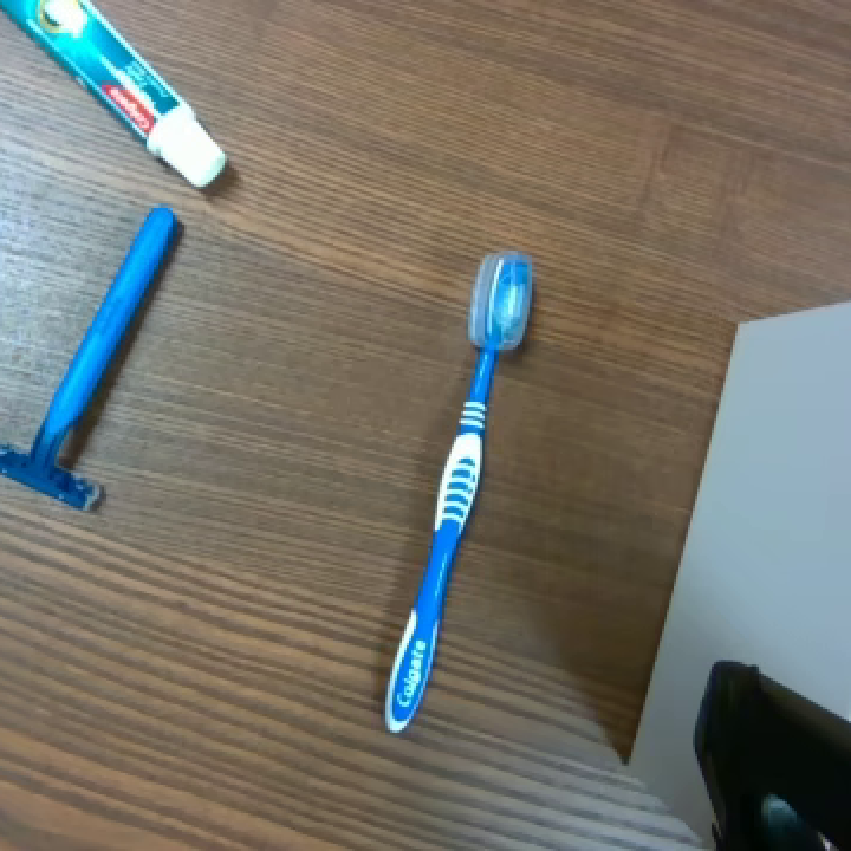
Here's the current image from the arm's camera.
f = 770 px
the small toothpaste tube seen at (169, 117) depth (centimetres) = 26.8
the blue toothbrush seen at (504, 280) lateral side relative to the gripper = right
shift to point the fingers at the small toothpaste tube (centimetres; positive means right and up) = [-5.7, 5.2]
remaining stroke from the gripper tips to the blue toothbrush seen at (504, 280) (centimetres) = 20.2
